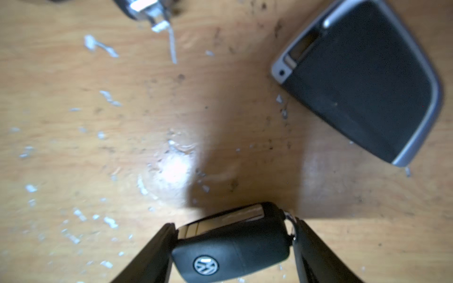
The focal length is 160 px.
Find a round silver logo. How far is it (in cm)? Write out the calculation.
Pixel: (205, 263)
Edges: (193, 265), (218, 265)
Size in the image = 218 - 193 = 25 px
Physical size ~ 1.3 cm
Depth = focal length * physical size / size in the image = 160 * 1.3 / 25 = 8.3 cm
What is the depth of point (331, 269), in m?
0.06
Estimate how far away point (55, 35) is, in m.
0.08
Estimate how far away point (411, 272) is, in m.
0.11
